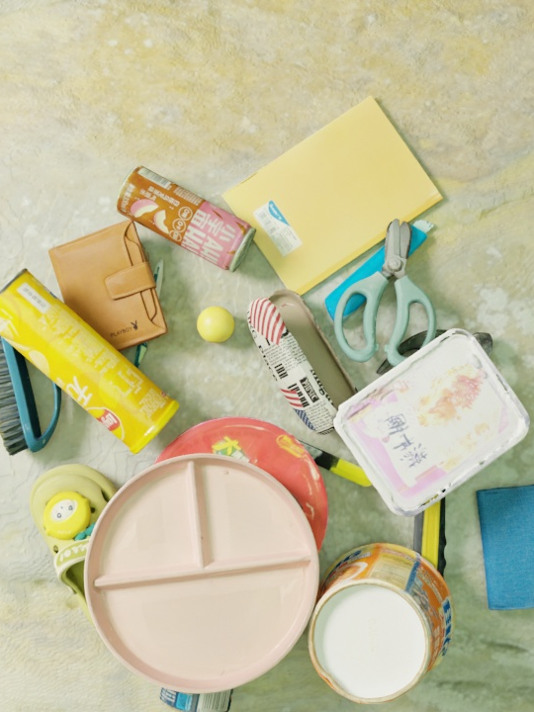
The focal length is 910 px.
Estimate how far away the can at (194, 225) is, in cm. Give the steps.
Edges: (122, 185), (245, 251)
Real size across the line of sight ≈ 15.1 cm
Apparent size = √((245 - 122)² + (251 - 185)²) = 140 px
Depth = focal length × real size / apparent size = 910 × 15.1 / 140 = 98.2 cm
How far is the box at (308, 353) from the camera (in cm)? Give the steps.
Edges: (258, 298), (332, 431)
Real size across the line of sight ≈ 16.1 cm
Apparent size = √((332 - 258)² + (431 - 298)²) = 152 px
Depth = focal length × real size / apparent size = 910 × 16.1 / 152 = 96.4 cm
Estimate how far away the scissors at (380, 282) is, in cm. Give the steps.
Edges: (392, 221), (392, 366)
Real size across the line of sight ≈ 15.9 cm
Apparent size = 366 - 221 = 145 px
Depth = focal length × real size / apparent size = 910 × 15.9 / 145 = 99.8 cm
